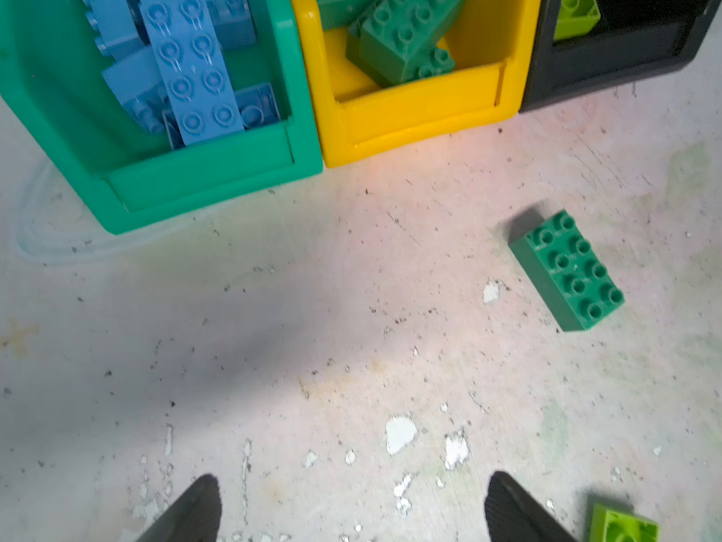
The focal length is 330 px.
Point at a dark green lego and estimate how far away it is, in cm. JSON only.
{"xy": [553, 252], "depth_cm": 20.3}
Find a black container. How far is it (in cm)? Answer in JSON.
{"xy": [659, 7], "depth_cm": 21.4}
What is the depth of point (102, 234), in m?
0.208
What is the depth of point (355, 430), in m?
0.202
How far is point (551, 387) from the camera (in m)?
0.212
